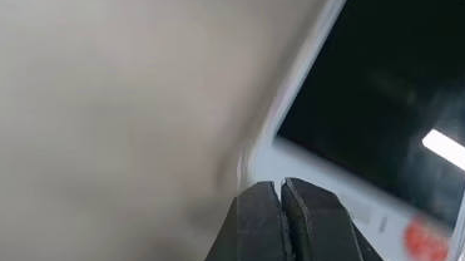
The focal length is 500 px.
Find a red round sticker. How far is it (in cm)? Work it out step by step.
Position in the image: (428, 246)
Opposite edges: (404, 232), (445, 259)
Size in the image = √((445 - 404)² + (259 - 232)²) = 49 px
Physical size ≈ 1.2 cm
Distance from the camera = focal length · physical size / size in the image = 500 · 1.2 / 49 = 12.2 cm
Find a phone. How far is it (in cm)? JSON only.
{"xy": [382, 111], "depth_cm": 13.5}
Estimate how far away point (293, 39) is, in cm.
14.2
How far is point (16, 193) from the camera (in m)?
0.10
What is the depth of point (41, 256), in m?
0.10
